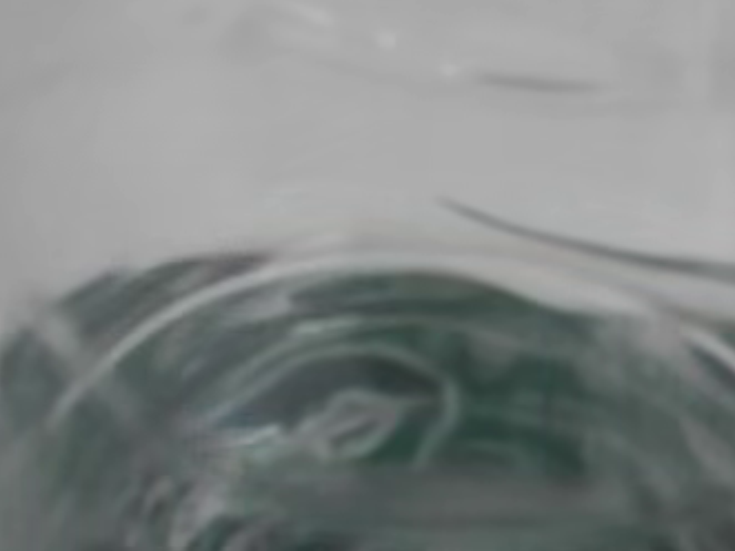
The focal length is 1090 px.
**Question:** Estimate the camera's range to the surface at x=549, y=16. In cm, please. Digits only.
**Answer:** 40.9

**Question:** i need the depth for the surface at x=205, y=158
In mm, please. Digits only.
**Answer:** 312

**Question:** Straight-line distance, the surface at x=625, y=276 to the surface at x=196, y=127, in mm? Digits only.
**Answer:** 136

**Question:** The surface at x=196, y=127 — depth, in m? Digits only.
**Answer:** 0.327

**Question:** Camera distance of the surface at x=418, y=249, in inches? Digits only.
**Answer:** 10.9

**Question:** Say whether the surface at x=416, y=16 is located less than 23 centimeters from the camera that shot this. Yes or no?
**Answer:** No

